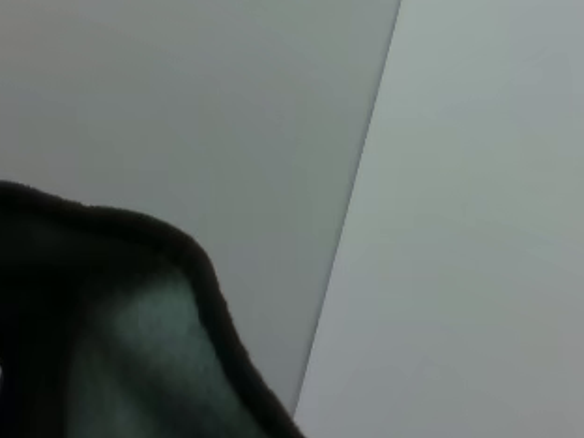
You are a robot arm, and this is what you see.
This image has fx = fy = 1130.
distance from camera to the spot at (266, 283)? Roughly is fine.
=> Looking through the camera, the spot at (266, 283) is about 82 centimetres away.
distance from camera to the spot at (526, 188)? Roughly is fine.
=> Looking through the camera, the spot at (526, 188) is about 70 centimetres away.
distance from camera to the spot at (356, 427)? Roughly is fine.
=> Looking through the camera, the spot at (356, 427) is about 82 centimetres away.
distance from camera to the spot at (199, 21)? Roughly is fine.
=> Looking through the camera, the spot at (199, 21) is about 75 centimetres away.
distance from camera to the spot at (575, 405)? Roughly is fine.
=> Looking through the camera, the spot at (575, 405) is about 65 centimetres away.
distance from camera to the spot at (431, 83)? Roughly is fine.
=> Looking through the camera, the spot at (431, 83) is about 78 centimetres away.
